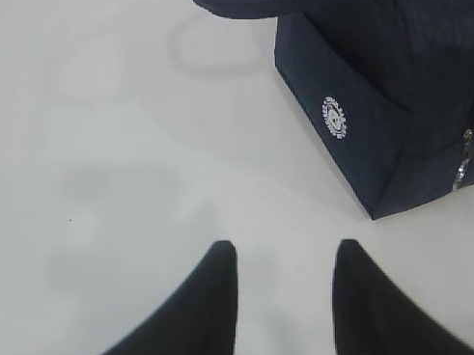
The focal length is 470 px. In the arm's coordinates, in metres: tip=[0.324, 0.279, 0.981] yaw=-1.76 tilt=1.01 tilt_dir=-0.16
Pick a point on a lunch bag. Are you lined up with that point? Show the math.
Lunch bag: pixel (413, 35)
Spot straight below the gripper: below the image
Offset right in the image ≈ 0.070 m
Offset up in the image ≈ 0.169 m
Image right, in the arm's axes = (cos(yaw), sin(yaw)) = (cos(-1.76), sin(-1.76)) = (-0.188, -0.982)
Image up, in the arm's axes = (-sin(yaw), cos(yaw)) = (0.982, -0.188)
Move = offset right · image right + offset up · image up = 0.070 · (-0.188, -0.982) + 0.169 · (0.982, -0.188) = (0.153, -0.101) m
Goal = tip + move = (0.324, 0.279) + (0.153, -0.101) = (0.477, 0.178) m
Length of the move = √(0.153² + (-0.101)²) = 0.183 m
Lined up (within 0.02 m)? 0.183 ≥ 0.02, so no
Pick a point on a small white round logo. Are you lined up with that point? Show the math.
Small white round logo: pixel (334, 116)
Spot straight below the gripper: below the image
Offset right in the image ≈ 0.036 m
Offset up in the image ≈ 0.206 m
Image right, in the arm's axes = (cos(yaw), sin(yaw)) = (cos(-1.76), sin(-1.76)) = (-0.188, -0.982)
Image up, in the arm's axes = (-sin(yaw), cos(yaw)) = (0.982, -0.188)
Move = offset right · image right + offset up · image up = 0.036 · (-0.188, -0.982) + 0.206 · (0.982, -0.188) = (0.196, -0.074) m
Goal = tip + move = (0.324, 0.279) + (0.196, -0.074) = (0.520, 0.205) m
Length of the move = √(0.196² + (-0.074)²) = 0.210 m
Lined up (within 0.02 m)? 0.210 ≥ 0.02, so no
